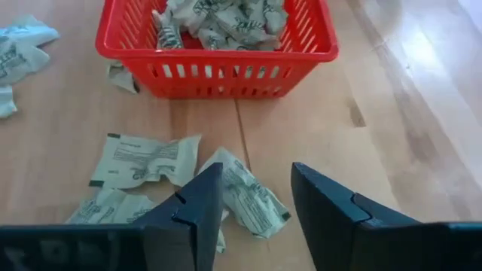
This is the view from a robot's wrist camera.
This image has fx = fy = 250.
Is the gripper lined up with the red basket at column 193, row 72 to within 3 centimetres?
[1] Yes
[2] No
2
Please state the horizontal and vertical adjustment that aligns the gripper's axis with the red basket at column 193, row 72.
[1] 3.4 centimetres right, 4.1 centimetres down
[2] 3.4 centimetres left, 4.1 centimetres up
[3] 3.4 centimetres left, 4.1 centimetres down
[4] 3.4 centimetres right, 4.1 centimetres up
2
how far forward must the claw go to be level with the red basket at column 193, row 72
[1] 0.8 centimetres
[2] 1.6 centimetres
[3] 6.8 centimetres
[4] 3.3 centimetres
4
